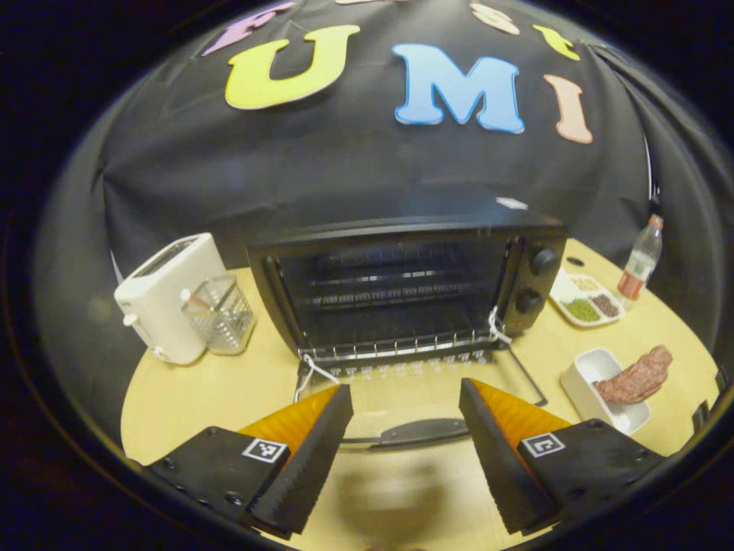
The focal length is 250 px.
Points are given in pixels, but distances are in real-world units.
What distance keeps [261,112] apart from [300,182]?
224mm

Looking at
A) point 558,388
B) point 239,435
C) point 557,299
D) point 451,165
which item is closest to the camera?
point 239,435

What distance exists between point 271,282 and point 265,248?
0.04m

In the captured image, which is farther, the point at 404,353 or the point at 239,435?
the point at 404,353

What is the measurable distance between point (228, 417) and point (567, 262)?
0.75 m

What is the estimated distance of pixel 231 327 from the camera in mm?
333

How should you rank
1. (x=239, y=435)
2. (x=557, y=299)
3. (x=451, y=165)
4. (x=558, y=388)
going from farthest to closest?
(x=451, y=165)
(x=557, y=299)
(x=558, y=388)
(x=239, y=435)

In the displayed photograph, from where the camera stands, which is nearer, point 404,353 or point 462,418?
point 462,418

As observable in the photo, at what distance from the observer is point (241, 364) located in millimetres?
325

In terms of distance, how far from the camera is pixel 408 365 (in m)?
0.30

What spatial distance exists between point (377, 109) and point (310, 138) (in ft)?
0.53

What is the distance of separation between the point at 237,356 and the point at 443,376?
0.32 metres

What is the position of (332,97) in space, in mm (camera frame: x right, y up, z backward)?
(-91, 433, -391)

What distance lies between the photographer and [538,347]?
275 mm

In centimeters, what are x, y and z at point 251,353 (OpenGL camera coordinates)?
(-19.0, -14.0, -34.5)

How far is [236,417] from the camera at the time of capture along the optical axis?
23.7 cm

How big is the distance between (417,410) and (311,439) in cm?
19.5

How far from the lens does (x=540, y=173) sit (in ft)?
1.54

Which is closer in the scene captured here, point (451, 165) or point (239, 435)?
point (239, 435)

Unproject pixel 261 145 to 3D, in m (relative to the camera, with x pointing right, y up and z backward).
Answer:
(-0.246, 0.323, -0.436)

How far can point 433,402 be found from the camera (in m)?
0.24

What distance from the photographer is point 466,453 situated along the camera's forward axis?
0.559 feet

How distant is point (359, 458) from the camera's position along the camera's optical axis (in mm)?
185
